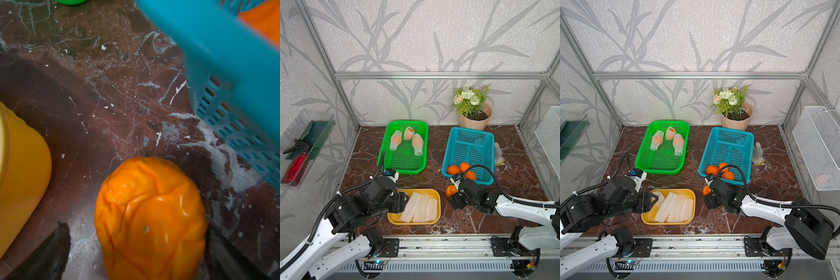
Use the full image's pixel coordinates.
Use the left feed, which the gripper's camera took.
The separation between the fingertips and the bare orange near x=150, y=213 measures 2.3 centimeters.
